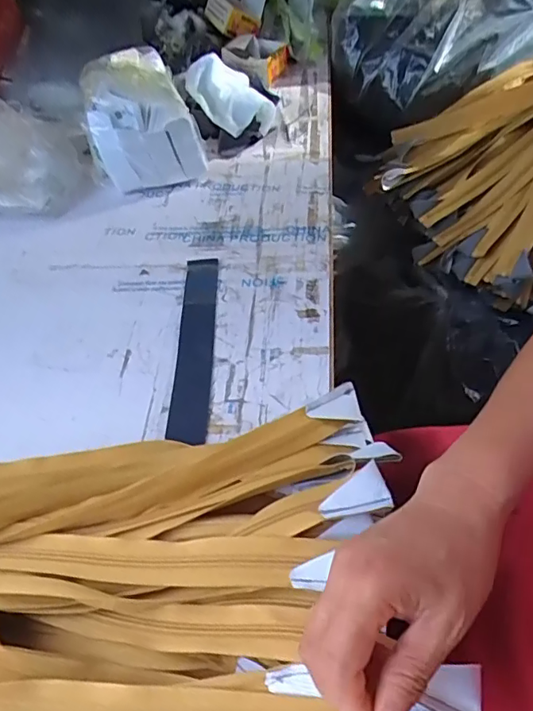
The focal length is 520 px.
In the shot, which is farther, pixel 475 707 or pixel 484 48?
pixel 484 48

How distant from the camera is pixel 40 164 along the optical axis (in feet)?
2.193

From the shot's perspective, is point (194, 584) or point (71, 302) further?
point (71, 302)

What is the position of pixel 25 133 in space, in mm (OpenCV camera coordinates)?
(-308, -285, 663)

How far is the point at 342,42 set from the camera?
0.848 meters

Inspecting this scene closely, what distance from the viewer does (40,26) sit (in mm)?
851

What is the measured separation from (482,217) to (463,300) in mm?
150

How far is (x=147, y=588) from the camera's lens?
0.357m

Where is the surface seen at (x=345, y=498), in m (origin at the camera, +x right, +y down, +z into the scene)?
(0.055, 0.099, 0.357)

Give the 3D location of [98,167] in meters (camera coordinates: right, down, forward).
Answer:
(-0.226, -0.254, 0.696)

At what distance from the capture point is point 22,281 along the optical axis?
0.636 m

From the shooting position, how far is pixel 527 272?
705 mm

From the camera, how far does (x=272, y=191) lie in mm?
688

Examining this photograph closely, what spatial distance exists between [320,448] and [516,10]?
0.805 meters

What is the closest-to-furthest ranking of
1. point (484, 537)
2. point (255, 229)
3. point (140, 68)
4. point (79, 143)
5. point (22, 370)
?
1. point (484, 537)
2. point (22, 370)
3. point (255, 229)
4. point (140, 68)
5. point (79, 143)

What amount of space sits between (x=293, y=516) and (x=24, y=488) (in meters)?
0.224

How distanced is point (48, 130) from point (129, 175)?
0.394ft

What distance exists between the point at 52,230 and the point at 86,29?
44.2 cm

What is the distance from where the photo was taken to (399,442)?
530 millimetres

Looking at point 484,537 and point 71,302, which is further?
point 71,302

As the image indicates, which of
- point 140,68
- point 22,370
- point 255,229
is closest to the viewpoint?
point 22,370

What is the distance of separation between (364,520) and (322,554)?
0.038 meters

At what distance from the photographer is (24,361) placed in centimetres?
56.4
